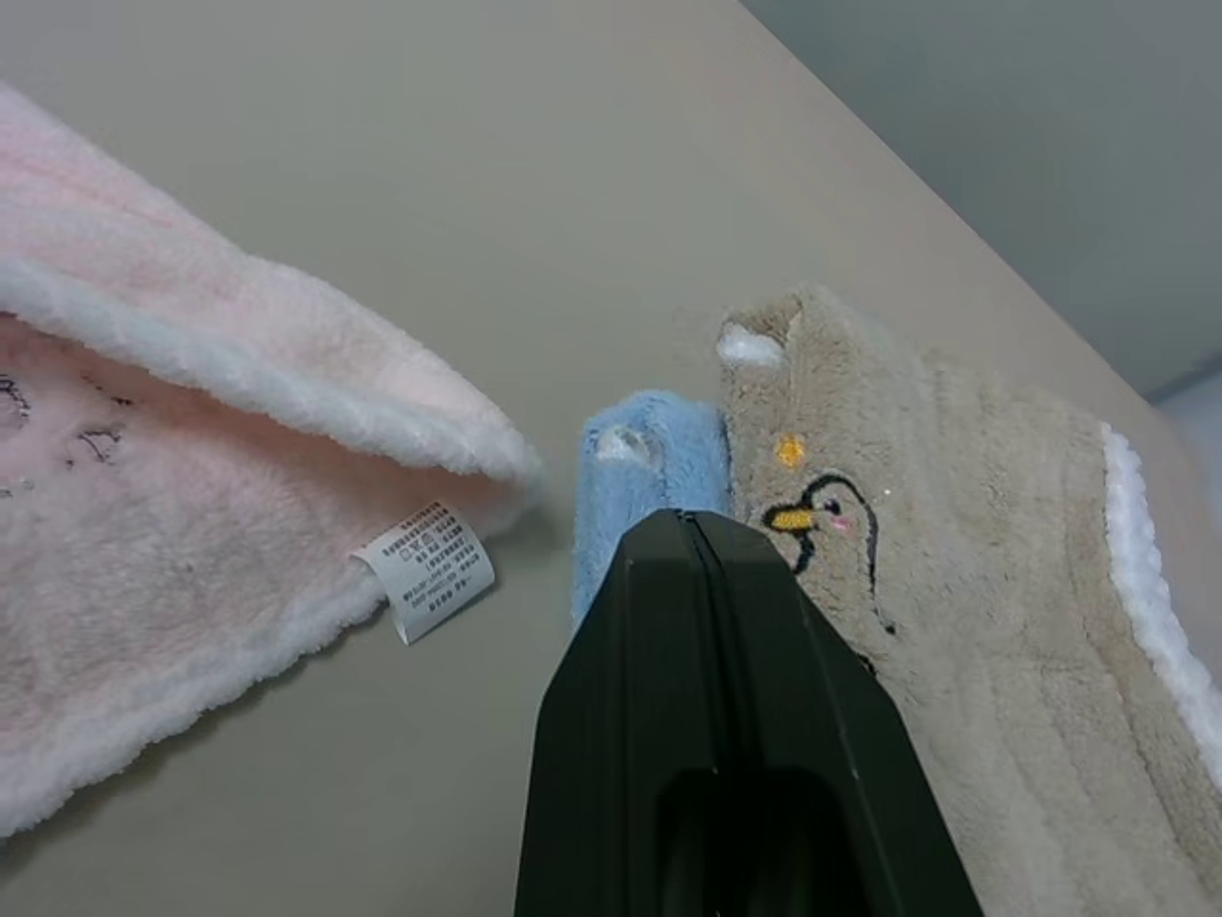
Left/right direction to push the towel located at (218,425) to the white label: right.
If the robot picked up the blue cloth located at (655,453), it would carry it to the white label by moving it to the left in the frame.
